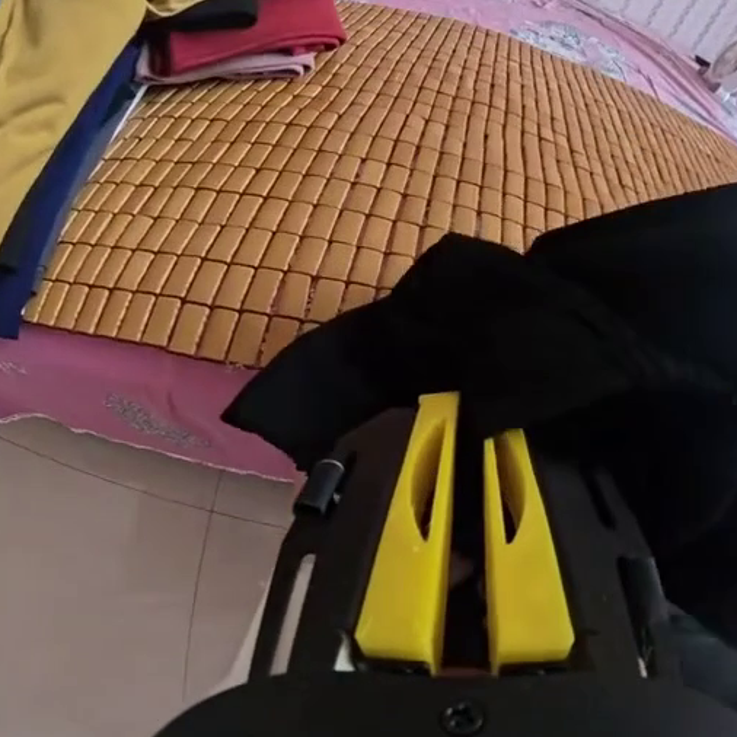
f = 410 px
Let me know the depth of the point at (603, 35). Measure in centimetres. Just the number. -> 100.9
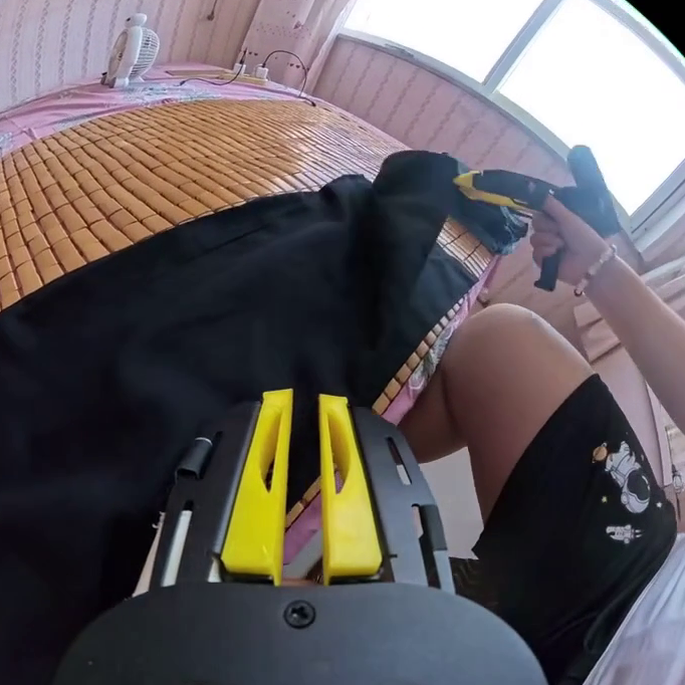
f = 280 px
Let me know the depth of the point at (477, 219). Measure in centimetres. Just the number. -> 67.1
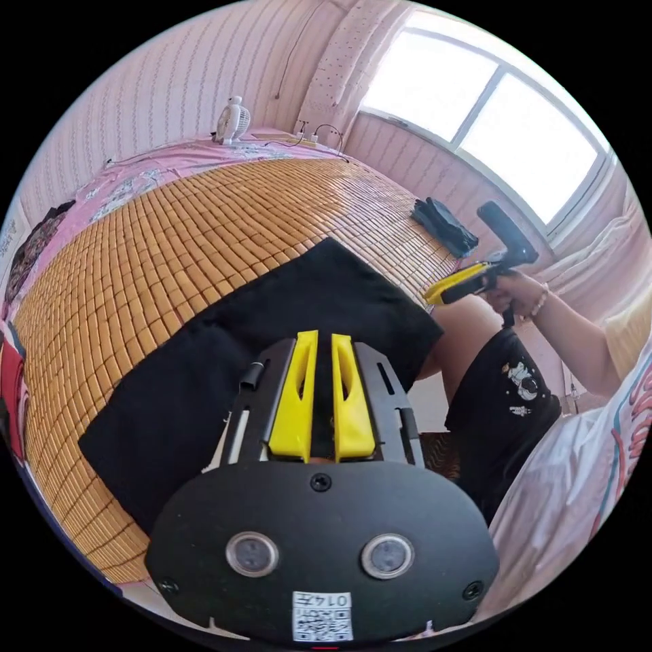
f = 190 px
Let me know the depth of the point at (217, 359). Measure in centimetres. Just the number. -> 25.0
